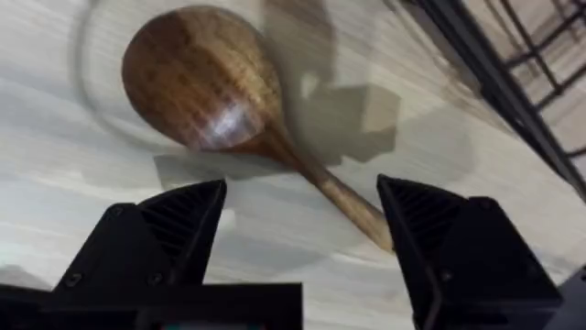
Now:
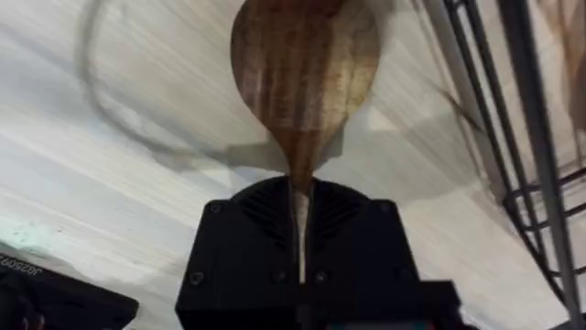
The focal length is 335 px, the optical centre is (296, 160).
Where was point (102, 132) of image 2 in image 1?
out of view
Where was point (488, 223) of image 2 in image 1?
[474, 123]
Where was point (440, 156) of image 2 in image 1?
[379, 50]
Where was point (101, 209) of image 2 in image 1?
[33, 205]
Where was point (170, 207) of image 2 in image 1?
[103, 186]
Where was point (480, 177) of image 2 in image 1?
[439, 65]
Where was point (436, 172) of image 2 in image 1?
[382, 73]
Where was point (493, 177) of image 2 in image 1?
[456, 62]
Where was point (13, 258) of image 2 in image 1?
out of view
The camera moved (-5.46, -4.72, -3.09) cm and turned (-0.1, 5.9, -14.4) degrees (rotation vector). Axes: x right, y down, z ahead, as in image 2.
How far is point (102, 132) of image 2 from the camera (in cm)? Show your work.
In image 1: out of view, so can't triangulate
Depth ≈ 18.3 cm
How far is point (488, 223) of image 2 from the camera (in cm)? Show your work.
In image 1: (474, 123)
Lens distortion: small
Corrected for the turn = (474, 123) rotated by (0.1, -5.9, 14.4) degrees = (436, 163)
Parallax in y = 163 − 223 = -60 px
Pixels from centre = 163 − 160 = 3 px
Depth = (focal length × move down − pixels from centre × move ahead) ÷ parallax = (335 × (-4.72) − 3 × (-3.09)) ÷ (-60) = (-1581.2 − (-9.27)) ÷ (-60) = -1571.93 ÷ (-60) = 26.2 cm
